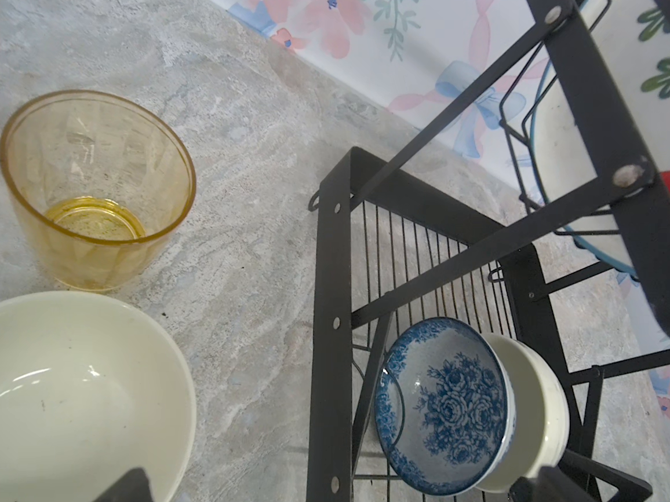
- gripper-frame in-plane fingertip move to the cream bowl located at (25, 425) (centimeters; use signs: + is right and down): -17, 8
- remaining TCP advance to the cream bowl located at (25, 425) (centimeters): 9
